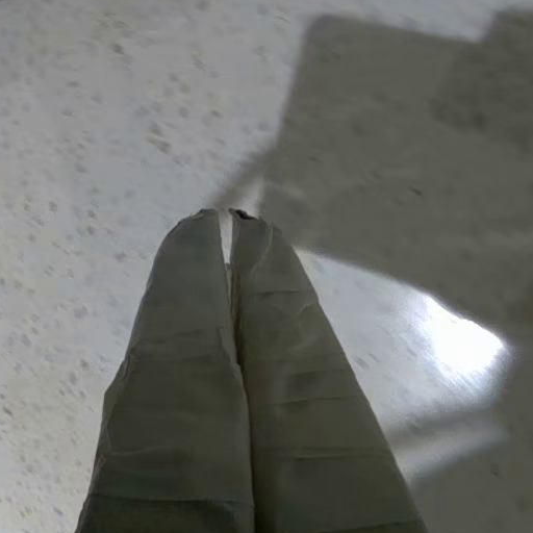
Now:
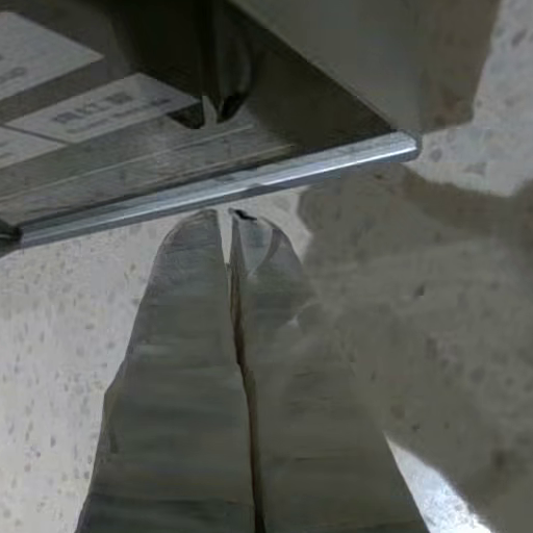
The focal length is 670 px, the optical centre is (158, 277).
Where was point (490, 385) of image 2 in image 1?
[466, 52]
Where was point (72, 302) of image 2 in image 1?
[52, 63]
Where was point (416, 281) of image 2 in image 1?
out of view
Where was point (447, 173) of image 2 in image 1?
out of view
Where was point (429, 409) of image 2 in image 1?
[410, 88]
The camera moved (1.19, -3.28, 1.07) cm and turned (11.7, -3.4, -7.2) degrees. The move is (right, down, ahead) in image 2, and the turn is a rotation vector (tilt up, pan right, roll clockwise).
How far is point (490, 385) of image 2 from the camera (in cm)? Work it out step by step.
In image 1: (466, 52)
Lens distortion: small
Corrected for the turn = (466, 52) rotated by (-11.7, 3.4, 7.2) degrees = (519, 233)
Parallax in y = 233 − 385 = -152 px
Pixels from centre = 233 − 277 = -44 px
Depth = (focal length × move down − pixels from centre × move ahead) / parallax = (670 × (-3.28) − (-44) × 1.07) / (-152) = (-2197.6 − (-47.08)) / (-152) = -2150.52 / (-152) = 14.1 cm
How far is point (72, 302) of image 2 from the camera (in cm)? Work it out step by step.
In image 1: (52, 63)
Lens distortion: small
Corrected for the turn = (52, 63) rotated by (-11.7, 3.4, 7.2) degrees = (114, 199)
Parallax in y = 199 − 302 = -103 px
Pixels from centre = 199 − 277 = -78 px
Depth = (focal length × move down − pixels from centre × move ahead) / parallax = (670 × (-3.28) − (-78) × 1.07) / (-103) = (-2197.6 − (-83.46)) / (-103) = -2114.14 / (-103) = 20.5 cm
